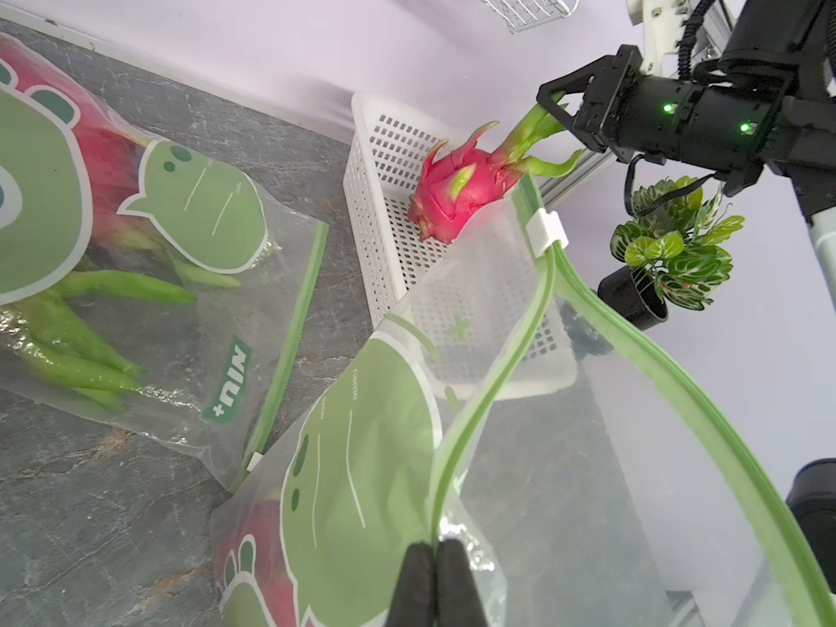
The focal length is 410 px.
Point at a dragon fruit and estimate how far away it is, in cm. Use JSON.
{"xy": [469, 176], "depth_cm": 48.3}
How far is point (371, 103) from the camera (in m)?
0.485
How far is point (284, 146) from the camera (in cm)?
51.1
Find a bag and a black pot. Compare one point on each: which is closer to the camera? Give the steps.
Bag: at (57, 258), depth: about 24.7 cm
Black pot: at (629, 296), depth: about 56.3 cm
Depths: 24.7 < 56.3
Answer: bag
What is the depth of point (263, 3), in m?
0.448
